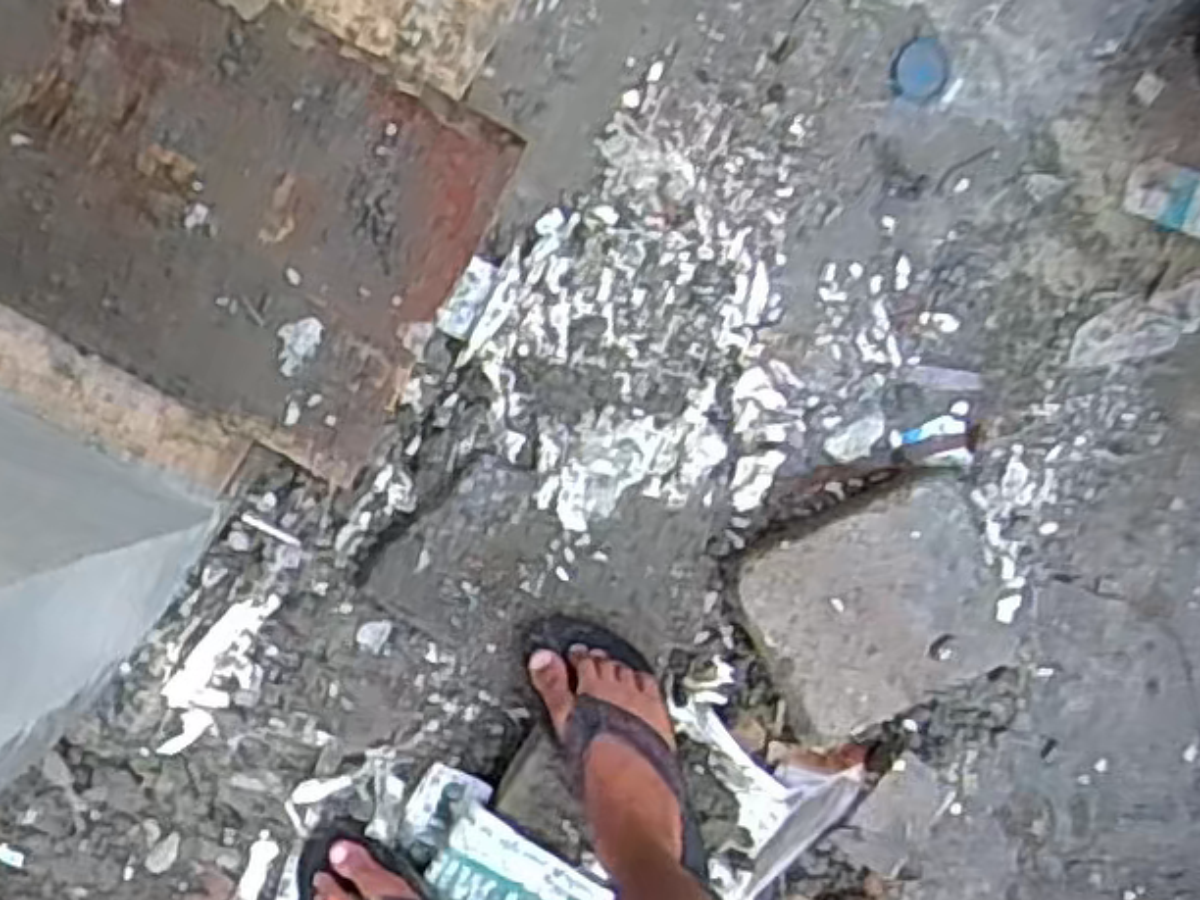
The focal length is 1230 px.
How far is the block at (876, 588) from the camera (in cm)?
119.2
